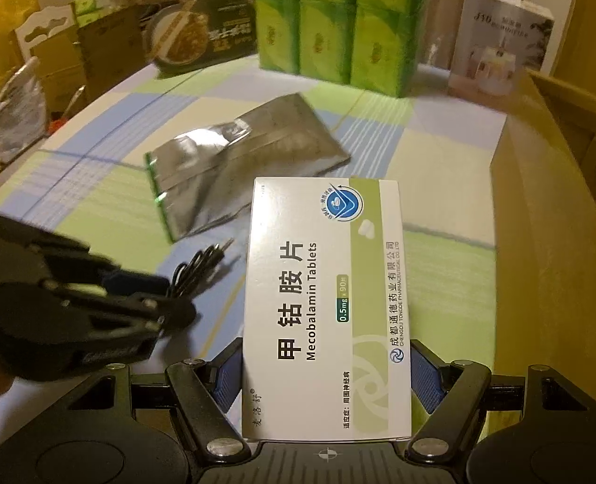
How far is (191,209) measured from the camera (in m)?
0.28

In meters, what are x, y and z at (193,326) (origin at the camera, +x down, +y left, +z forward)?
(0.056, 0.071, 0.226)

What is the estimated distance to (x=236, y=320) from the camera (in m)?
0.23

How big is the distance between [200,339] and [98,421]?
166 mm

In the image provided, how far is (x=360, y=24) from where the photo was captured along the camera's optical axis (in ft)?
1.34

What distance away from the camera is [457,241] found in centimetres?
27.6

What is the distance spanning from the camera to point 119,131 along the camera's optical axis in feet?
1.37

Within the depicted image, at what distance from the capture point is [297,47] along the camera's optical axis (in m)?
0.48

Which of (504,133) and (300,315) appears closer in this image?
(300,315)

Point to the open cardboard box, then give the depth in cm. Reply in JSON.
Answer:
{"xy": [577, 228], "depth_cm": 12.5}

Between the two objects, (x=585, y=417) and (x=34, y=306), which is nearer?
(x=585, y=417)

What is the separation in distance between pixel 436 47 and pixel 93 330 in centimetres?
146.9

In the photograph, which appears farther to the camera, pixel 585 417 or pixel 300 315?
pixel 300 315

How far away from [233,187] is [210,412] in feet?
0.79

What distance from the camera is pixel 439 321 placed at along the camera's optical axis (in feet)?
0.74

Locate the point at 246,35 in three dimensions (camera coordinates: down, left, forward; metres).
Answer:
(-0.377, 0.100, 0.561)

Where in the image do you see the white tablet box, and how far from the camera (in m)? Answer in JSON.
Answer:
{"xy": [326, 308], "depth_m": 0.130}

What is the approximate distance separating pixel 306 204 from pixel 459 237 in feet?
0.62

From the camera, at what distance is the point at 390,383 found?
11.8cm
